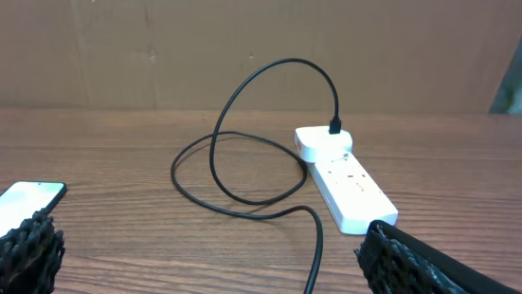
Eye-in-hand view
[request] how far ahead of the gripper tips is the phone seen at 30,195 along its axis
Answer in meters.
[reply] About 0.238 meters
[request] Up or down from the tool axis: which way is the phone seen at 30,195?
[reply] Down
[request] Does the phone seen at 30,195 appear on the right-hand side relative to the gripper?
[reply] No
